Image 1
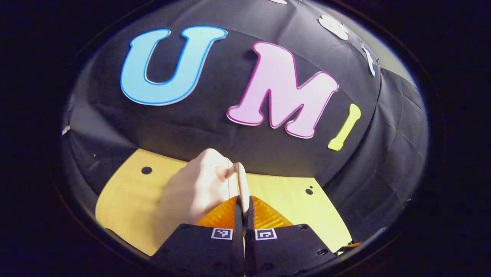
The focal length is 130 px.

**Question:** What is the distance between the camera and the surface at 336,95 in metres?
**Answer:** 0.376

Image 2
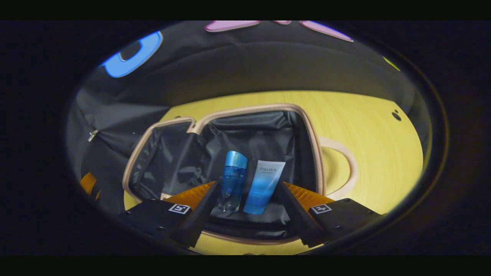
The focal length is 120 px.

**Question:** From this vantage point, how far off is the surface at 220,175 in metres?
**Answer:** 0.212

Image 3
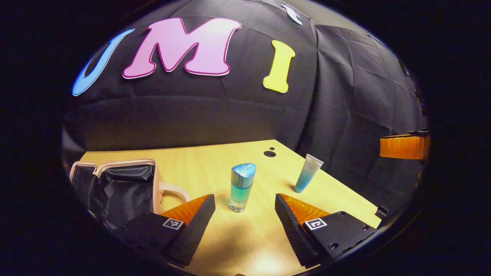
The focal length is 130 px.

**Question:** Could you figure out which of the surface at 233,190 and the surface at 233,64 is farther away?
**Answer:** surface at 233,64

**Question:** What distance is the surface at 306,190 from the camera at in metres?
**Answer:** 0.319

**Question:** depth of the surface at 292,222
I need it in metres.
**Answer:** 0.075

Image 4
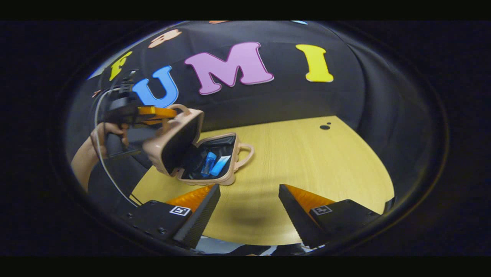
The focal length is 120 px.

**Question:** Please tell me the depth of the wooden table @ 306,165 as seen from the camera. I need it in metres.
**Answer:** 0.356

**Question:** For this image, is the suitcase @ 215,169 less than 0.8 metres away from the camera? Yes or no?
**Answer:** Yes

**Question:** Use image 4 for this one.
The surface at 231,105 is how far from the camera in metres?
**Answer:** 0.575

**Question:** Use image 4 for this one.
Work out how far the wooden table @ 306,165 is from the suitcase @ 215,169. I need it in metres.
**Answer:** 0.341

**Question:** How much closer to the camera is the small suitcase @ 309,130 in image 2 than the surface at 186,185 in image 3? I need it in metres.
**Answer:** 0.124

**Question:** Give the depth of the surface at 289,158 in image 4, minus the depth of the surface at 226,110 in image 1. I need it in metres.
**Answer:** 0.055

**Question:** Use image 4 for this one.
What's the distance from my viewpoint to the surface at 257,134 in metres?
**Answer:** 0.586

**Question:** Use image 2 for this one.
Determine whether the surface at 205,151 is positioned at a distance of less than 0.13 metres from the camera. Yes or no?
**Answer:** No

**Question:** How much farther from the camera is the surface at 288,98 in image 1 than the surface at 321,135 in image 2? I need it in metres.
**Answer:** 0.138

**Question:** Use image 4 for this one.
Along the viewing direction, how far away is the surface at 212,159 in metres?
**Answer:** 0.499

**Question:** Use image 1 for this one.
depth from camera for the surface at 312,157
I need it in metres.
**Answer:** 0.570

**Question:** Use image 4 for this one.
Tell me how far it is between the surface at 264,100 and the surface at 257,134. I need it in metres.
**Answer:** 0.209

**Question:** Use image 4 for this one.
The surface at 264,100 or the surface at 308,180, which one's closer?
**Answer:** surface at 308,180

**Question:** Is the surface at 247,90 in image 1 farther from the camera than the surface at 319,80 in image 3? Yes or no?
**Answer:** No

